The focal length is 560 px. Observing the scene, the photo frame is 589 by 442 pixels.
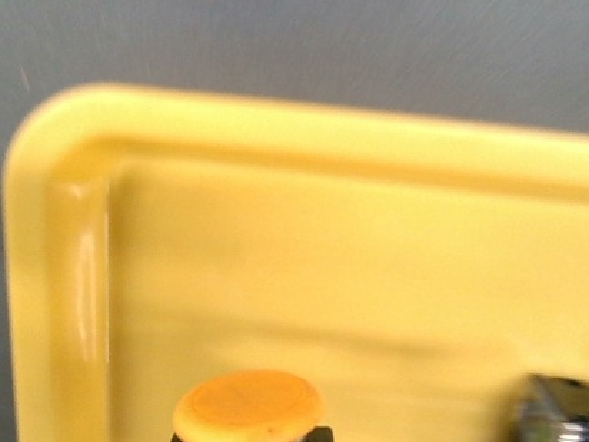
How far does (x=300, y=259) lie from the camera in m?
0.210

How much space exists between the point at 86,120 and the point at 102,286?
67mm

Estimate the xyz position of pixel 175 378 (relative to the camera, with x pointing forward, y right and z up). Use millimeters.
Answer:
(222, -49, -65)

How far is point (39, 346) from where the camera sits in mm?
188

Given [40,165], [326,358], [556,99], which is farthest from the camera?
[326,358]

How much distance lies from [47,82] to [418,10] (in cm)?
13.3

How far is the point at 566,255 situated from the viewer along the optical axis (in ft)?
0.680

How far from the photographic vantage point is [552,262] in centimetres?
20.8

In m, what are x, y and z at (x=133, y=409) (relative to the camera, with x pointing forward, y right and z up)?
(0.225, -0.068, -0.080)

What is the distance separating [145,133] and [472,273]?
0.128 meters

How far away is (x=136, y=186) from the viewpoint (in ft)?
0.672

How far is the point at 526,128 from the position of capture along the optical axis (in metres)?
0.200

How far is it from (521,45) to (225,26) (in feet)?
0.331

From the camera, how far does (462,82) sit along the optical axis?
0.648 feet

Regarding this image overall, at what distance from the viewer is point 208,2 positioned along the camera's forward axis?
19.5cm

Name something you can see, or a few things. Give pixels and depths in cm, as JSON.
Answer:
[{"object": "tray", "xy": [62, 212], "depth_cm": 18.2}, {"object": "yellow-capped button", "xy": [246, 415], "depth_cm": 13.5}]

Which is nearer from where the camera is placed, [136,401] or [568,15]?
[568,15]

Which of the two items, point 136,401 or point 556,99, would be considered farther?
point 136,401
